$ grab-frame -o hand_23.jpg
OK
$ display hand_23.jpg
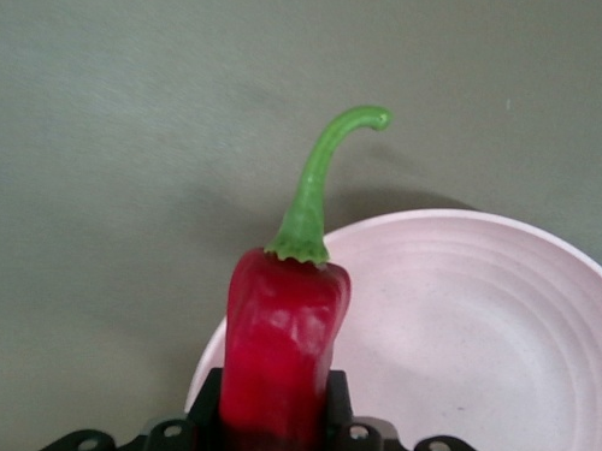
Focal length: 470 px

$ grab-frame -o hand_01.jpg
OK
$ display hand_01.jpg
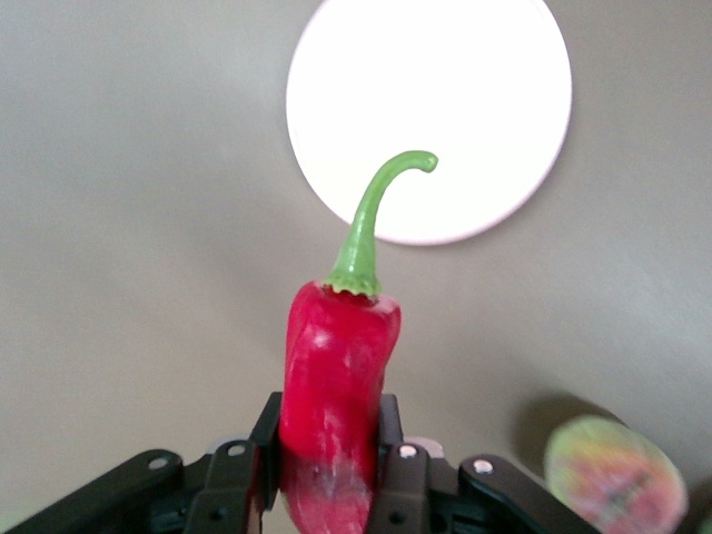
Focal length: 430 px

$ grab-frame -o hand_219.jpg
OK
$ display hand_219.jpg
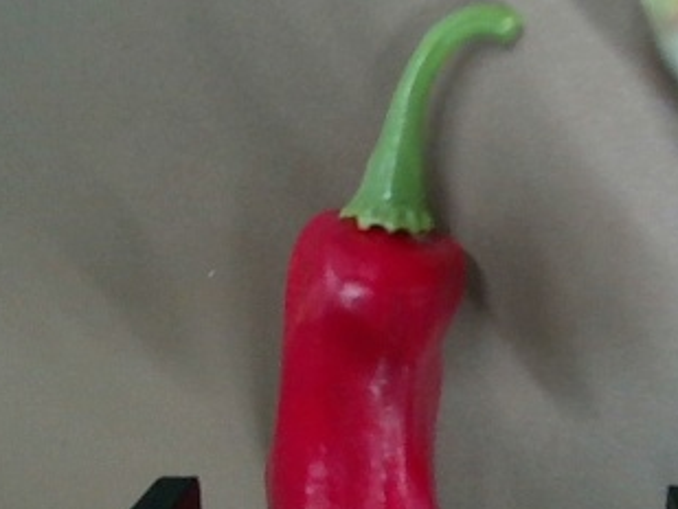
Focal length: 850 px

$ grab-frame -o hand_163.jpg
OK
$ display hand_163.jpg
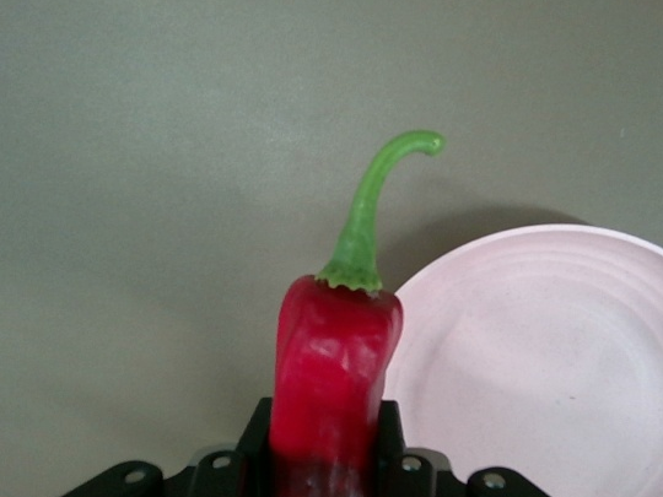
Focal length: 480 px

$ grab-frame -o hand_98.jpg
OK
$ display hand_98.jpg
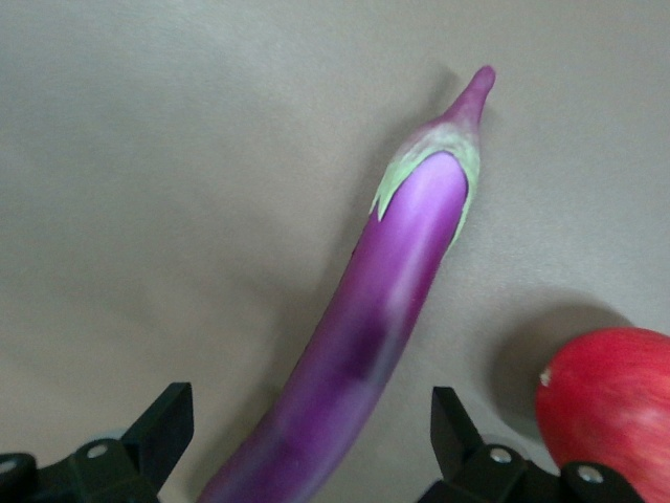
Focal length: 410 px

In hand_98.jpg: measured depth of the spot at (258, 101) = 7.1 inches
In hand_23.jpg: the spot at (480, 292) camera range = 7.7 inches
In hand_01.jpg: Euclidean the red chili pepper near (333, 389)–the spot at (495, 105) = 10.4 inches
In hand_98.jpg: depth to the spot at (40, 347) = 7.9 inches
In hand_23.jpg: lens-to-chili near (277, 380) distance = 4.5 inches
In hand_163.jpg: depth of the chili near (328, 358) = 4.5 inches
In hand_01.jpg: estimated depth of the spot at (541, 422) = 13.1 inches
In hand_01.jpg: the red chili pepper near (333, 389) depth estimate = 4.6 inches
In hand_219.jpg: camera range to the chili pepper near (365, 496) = 6.4 inches
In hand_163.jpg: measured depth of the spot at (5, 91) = 9.9 inches
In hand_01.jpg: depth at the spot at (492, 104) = 12.1 inches
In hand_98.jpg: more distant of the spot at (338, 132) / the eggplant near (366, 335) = the spot at (338, 132)
